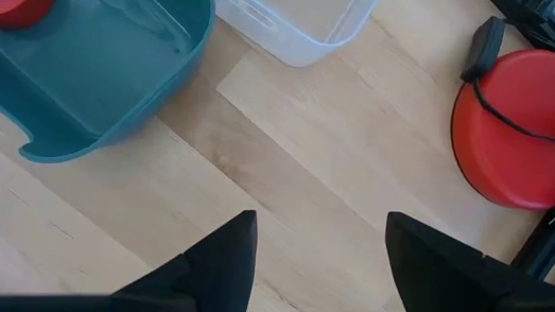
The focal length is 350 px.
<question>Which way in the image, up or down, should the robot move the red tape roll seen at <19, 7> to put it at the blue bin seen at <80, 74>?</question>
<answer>Down.</answer>
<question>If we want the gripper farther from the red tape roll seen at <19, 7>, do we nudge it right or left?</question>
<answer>Right.</answer>
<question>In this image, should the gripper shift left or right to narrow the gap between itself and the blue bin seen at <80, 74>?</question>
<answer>Left.</answer>
